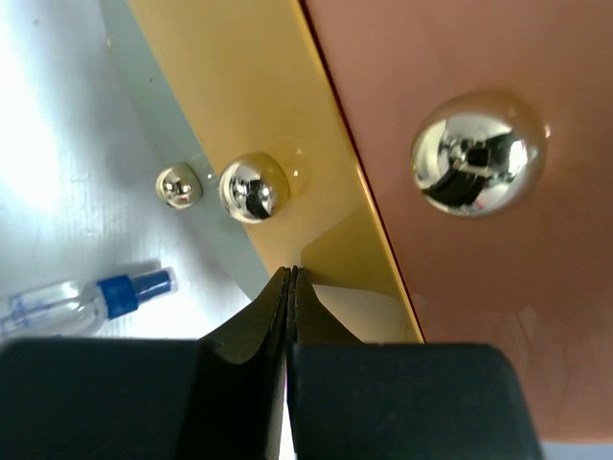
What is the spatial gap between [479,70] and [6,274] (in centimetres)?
22.9

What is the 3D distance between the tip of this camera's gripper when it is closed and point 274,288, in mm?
30

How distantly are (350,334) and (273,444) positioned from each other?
28 millimetres

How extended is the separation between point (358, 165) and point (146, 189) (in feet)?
0.565

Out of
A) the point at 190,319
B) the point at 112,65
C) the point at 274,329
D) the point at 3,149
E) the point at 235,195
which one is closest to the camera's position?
the point at 274,329

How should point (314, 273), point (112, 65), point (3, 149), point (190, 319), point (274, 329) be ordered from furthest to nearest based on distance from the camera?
point (190, 319)
point (112, 65)
point (3, 149)
point (314, 273)
point (274, 329)

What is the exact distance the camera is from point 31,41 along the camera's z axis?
0.191 meters

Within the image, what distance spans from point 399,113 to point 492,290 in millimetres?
49

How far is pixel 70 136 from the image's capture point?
0.669ft

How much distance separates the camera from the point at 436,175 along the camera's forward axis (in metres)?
0.070

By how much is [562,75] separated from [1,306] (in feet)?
0.756

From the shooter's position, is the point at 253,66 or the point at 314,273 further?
the point at 314,273

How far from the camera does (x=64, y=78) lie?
200 mm

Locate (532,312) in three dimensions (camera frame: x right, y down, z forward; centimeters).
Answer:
(5.3, 1.8, 8.7)

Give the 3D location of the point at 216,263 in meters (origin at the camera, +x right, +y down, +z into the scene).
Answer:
(-0.063, 0.019, 0.262)

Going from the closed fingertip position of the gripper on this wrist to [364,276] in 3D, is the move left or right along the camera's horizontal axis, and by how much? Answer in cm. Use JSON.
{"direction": "right", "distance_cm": 2.5}

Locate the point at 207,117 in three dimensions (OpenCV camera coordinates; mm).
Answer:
(-35, -42, 133)

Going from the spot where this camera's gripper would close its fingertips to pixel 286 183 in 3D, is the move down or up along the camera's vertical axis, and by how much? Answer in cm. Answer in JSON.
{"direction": "up", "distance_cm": 3.3}

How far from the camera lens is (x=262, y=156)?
119 mm

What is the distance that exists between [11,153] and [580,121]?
0.771ft

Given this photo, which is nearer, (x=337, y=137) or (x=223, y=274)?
(x=337, y=137)

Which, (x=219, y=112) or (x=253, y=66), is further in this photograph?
(x=219, y=112)

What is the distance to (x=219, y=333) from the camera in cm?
8.4

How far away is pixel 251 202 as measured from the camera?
0.113m

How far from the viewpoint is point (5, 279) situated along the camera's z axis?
0.626 ft

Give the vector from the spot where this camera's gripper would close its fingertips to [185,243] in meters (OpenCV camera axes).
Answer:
(-0.074, -0.011, 0.097)

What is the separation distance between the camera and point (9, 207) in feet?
0.622
